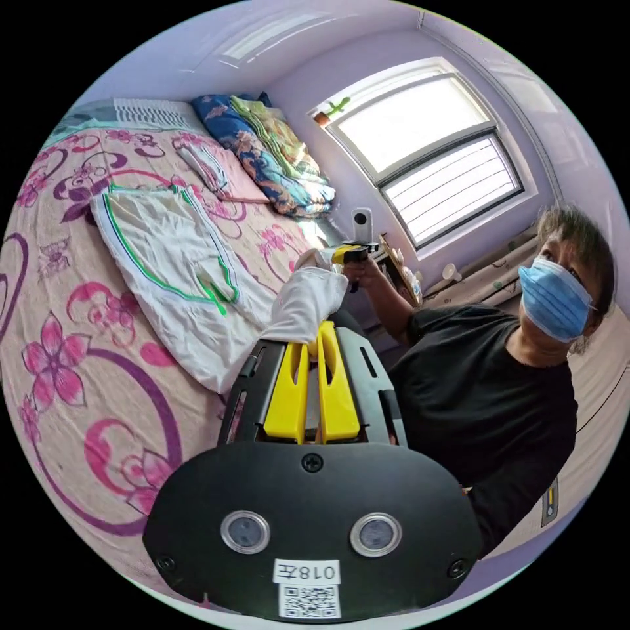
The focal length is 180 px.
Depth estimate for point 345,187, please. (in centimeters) Approximately 153.7 centimeters.
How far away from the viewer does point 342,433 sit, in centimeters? Approximately 6.1 centimeters.
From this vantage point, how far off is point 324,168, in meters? Approximately 1.466 meters.
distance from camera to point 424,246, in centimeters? Approximately 184.2 centimeters.
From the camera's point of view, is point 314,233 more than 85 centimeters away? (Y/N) Y.
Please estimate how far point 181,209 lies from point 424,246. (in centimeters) Approximately 225.5 centimeters.
